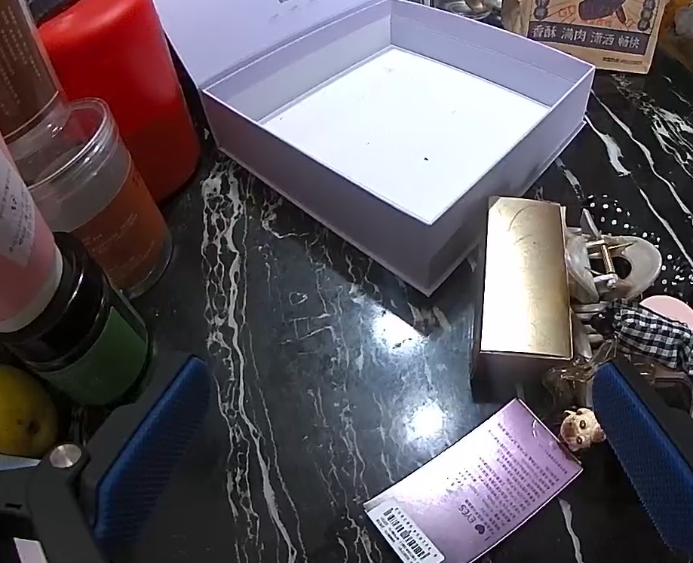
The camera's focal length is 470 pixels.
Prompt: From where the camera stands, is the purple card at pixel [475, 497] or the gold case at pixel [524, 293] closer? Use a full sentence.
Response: Of the purple card at pixel [475, 497] and the gold case at pixel [524, 293], the shallower in depth is the purple card.

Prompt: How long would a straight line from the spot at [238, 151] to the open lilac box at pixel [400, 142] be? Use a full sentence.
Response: The actual distance between the spot at [238, 151] and the open lilac box at pixel [400, 142] is close to 12.5 centimeters.

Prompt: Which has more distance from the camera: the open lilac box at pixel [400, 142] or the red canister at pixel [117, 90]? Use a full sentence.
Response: Of the red canister at pixel [117, 90] and the open lilac box at pixel [400, 142], the one with the larger depth is the open lilac box.

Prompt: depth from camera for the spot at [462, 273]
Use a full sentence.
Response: The picture puts the spot at [462, 273] at a depth of 27.2 centimeters.

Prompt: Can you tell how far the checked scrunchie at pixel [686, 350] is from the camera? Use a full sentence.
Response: The range from the camera to the checked scrunchie at pixel [686, 350] is 17.1 centimeters.

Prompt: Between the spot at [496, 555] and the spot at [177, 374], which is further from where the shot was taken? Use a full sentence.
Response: Checking the spot at [177, 374] against the spot at [496, 555], the farther from the camera turns out to be the spot at [496, 555].

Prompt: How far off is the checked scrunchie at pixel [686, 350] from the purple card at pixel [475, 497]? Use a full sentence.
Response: The distance of the purple card at pixel [475, 497] from the checked scrunchie at pixel [686, 350] is about 11.9 centimeters.

